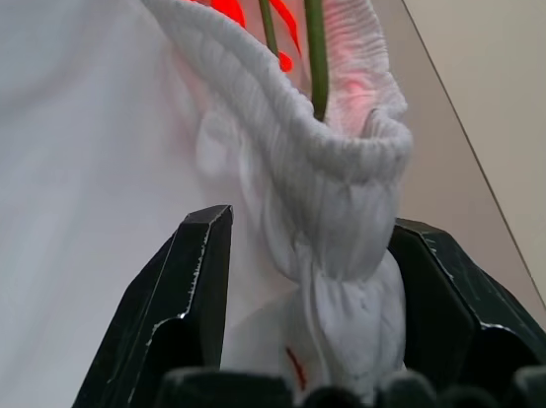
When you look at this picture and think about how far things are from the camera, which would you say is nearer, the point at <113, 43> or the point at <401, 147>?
point at <401, 147>
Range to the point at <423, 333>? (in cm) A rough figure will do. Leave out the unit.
7
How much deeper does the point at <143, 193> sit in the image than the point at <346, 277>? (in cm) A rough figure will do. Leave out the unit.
13
